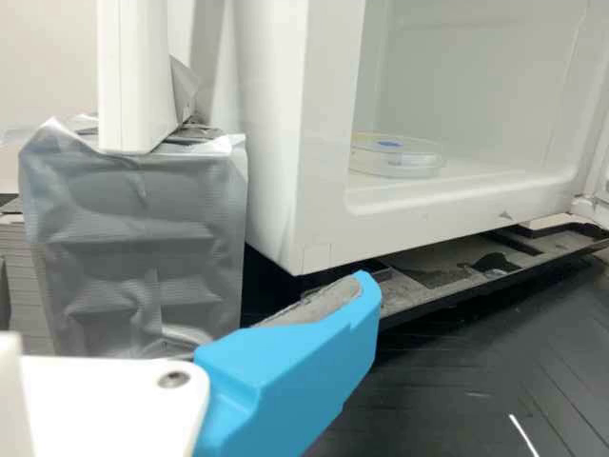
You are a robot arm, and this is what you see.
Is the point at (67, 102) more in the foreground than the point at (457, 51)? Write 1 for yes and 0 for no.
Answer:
0
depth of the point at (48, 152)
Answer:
7.2 inches
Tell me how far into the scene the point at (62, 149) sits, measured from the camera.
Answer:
7.2 inches
